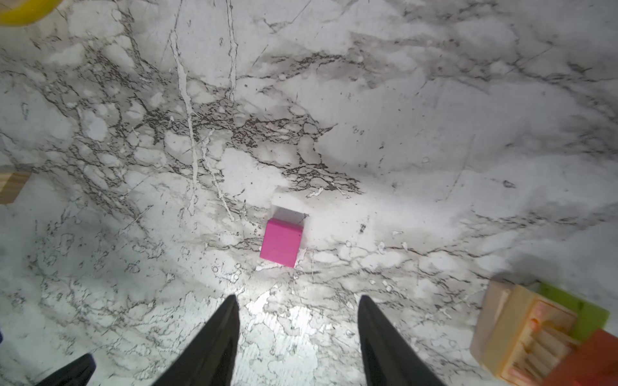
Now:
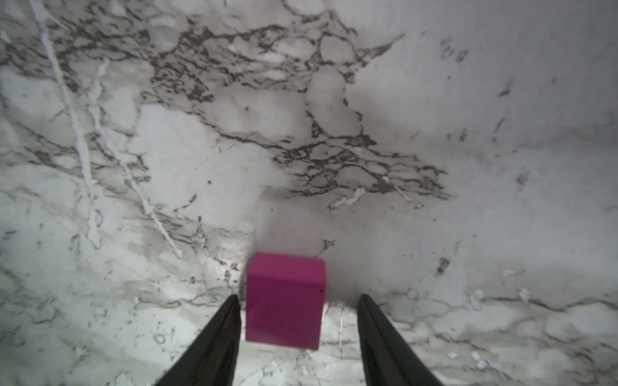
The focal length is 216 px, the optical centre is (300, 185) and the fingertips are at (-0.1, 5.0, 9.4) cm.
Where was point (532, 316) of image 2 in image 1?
[411, 258]
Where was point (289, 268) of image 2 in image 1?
[286, 224]
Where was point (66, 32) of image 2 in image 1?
[198, 118]
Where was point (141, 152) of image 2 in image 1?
[221, 168]
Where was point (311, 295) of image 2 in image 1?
[295, 235]
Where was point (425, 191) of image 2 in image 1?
[351, 190]
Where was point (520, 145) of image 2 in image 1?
[391, 170]
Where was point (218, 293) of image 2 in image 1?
[250, 241]
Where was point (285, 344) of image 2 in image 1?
[282, 267]
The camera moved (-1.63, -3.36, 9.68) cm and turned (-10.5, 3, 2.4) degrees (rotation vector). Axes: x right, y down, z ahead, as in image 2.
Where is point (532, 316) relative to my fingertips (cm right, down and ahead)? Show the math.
Same point in image 1: (411, 258)
Lens distortion: small
With the camera's turn undone = (411, 258) rotated by (10.5, -3, -2.4) degrees = (395, 211)
Parallax in x = 395 - 532 = -137 px
Pixels from centre = 395 - 300 = 95 px
Depth = (focal length · move right - pixels from centre · move ahead) / parallax = (216 · (-1.63) - 95 · 9.68) / (-137) = (-352.08 - 919.6) / (-137) = -1271.68 / (-137) = 9.3 cm
Right of the camera ≈ 10.0 cm
Down from the camera ≈ 5.3 cm
From the fingertips = (right, down, depth) - fingertips = (10.0, 5.3, 9.3) - (-0.1, 5.0, 9.4) = (10.1, 0.3, -0.1) cm
Would closing now pinch that exact spot? no
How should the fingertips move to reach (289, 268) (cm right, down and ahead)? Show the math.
Same point in image 1: (286, 224)
Lens distortion: small
With the camera's turn undone = (286, 224) rotated by (10.5, -3, -2.4) degrees = (276, 185)
Parallax in y = 185 - 268 = -83 px
Pixels from centre = 185 - 185 = 0 px
Depth = (focal length · move down - pixels from centre · move ahead) / parallax = (216 · (-3.36) - 0 · 9.68) / (-83) = (-725.76 - 0) / (-83) = -725.76 / (-83) = 8.7 cm
Right of the camera ≈ -0.4 cm
Down from the camera ≈ 3.2 cm
From the fingertips = (right, down, depth) - fingertips = (-0.4, 3.2, 8.7) - (-0.1, 5.0, 9.4) = (-0.3, -1.8, -0.7) cm
Would closing now pinch that exact spot? no
